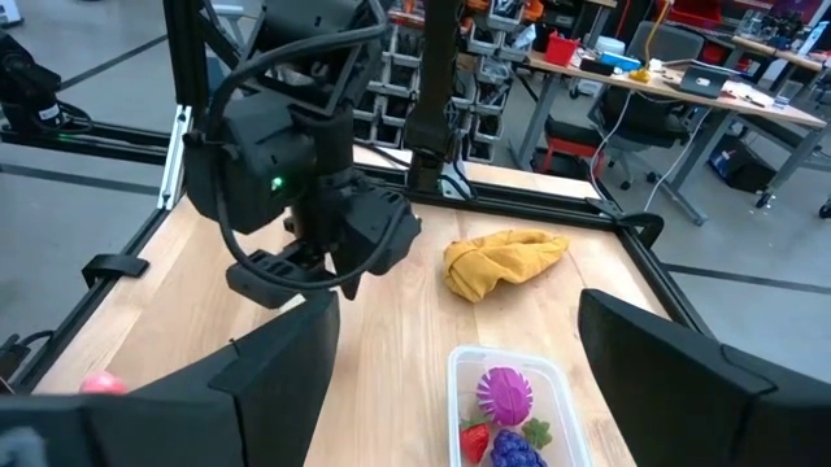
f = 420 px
Operator: If the gripper wants to steer clear of the strawberry at pixel (474, 439), which way should it move laterally?
Robot: left
Operator: Would a leftward move of the gripper carry it away from the purple spiky ball at pixel (503, 389)?
Robot: yes
